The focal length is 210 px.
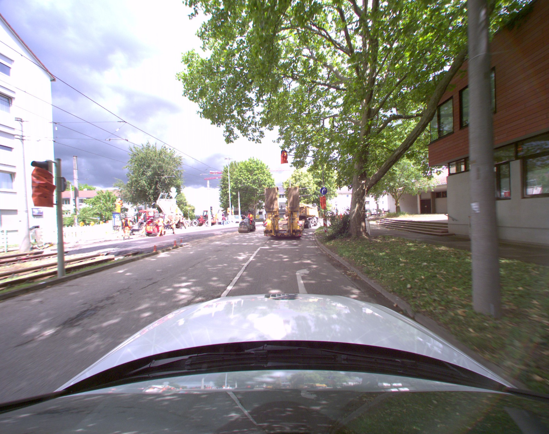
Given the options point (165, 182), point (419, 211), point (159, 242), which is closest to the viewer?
point (159, 242)

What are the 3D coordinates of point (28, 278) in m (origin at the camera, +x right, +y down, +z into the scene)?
(-6.93, 1.71, 5.69)

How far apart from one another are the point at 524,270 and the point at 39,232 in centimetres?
2057

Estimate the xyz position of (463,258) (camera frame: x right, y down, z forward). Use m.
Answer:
(5.03, 1.13, 5.57)

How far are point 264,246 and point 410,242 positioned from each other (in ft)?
21.6

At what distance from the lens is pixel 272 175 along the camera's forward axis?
4761cm

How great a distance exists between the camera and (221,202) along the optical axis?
55262mm

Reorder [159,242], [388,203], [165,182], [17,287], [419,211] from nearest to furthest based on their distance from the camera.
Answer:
[17,287] < [159,242] < [419,211] < [388,203] < [165,182]

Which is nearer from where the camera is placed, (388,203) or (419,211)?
(419,211)

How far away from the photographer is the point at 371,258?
6084mm

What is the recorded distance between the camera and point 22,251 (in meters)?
10.6

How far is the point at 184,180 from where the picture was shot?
1980 inches

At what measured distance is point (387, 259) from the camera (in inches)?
229

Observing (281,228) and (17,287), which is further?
(281,228)

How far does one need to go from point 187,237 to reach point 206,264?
10475 millimetres

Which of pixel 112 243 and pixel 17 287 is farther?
pixel 112 243

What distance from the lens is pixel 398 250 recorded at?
6888mm

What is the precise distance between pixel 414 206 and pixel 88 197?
7522 centimetres

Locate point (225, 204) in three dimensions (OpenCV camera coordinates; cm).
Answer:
(-1341, -290, 5184)

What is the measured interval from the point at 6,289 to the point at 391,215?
30244 millimetres

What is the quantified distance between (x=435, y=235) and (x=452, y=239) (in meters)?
2.07

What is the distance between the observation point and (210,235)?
18.1 meters

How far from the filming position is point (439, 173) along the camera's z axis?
14.7 m
